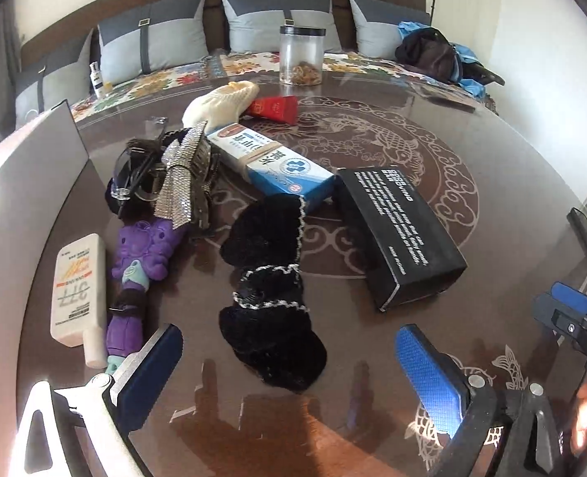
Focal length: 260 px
**At what distance from the camera does the spot at 208,275 appear? No need to be exact.**
16 centimetres

**Work out how far the spot at 125,254 is from the camera's viewpoint. No need to be exact.**
15 centimetres

**Where in the image do you see the tabletop, and how far from the camera (in cm)?**
376,379, 12 centimetres

